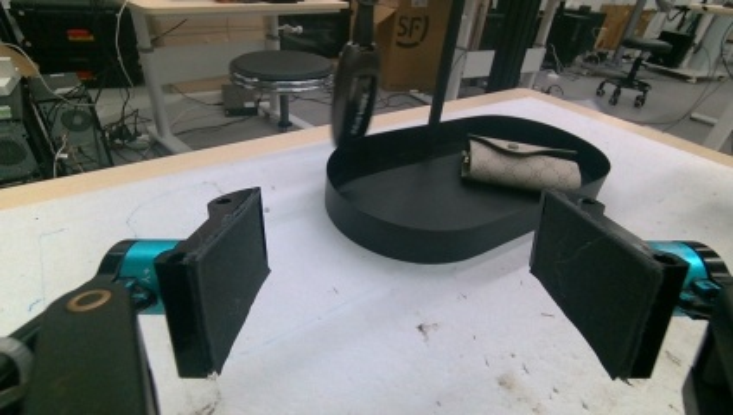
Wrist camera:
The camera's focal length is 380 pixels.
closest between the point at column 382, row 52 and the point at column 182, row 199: point at column 182, row 199
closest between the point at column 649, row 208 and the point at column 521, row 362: point at column 521, row 362
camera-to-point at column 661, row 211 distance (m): 0.361
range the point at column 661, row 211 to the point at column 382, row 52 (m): 2.527
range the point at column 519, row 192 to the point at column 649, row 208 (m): 0.130
